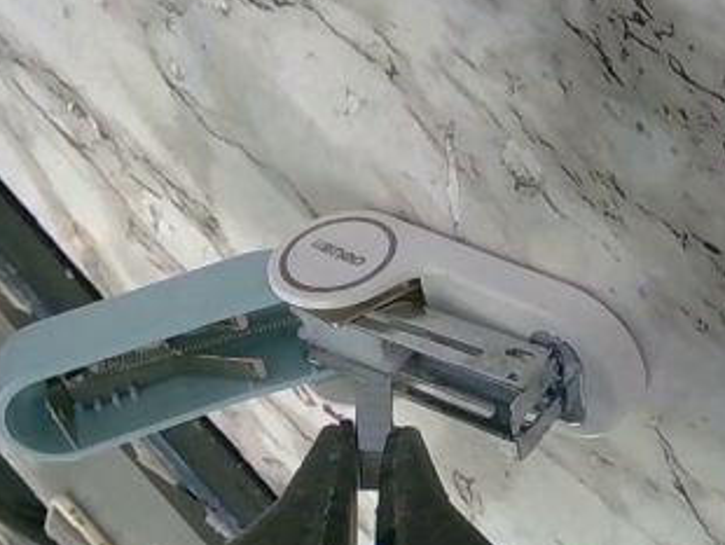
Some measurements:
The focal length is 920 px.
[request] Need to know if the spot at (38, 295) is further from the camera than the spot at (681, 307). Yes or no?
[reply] yes
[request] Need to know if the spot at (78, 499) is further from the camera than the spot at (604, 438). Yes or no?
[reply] yes
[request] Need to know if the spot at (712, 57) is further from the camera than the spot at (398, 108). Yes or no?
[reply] no
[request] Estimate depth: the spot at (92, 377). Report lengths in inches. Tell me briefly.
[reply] Somewhere near 6.6 inches.
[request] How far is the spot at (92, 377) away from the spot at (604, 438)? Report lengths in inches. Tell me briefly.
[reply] Around 3.7 inches.
